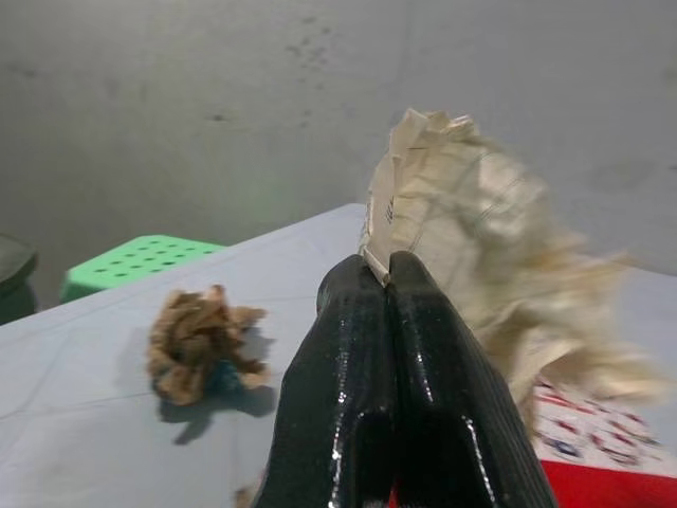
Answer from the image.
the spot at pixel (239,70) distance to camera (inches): 34
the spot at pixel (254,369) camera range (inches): 10
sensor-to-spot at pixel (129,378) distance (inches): 10
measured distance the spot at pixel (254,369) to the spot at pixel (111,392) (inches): 3
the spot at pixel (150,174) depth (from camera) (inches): 40
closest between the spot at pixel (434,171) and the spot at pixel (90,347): spot at pixel (434,171)
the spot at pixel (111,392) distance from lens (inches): 10
